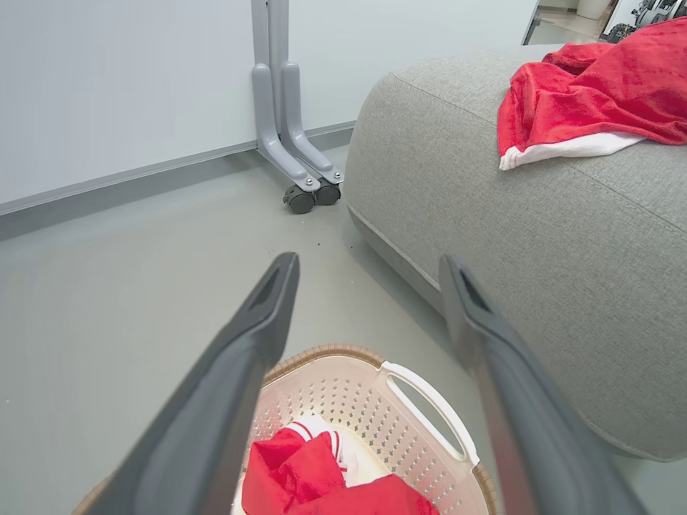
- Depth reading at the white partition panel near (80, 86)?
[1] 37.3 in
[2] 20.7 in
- [2]
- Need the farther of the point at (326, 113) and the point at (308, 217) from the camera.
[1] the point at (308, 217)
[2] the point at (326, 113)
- [2]
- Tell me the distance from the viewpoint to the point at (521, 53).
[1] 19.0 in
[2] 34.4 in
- [1]
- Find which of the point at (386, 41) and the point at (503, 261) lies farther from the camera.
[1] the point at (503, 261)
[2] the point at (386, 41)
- [2]
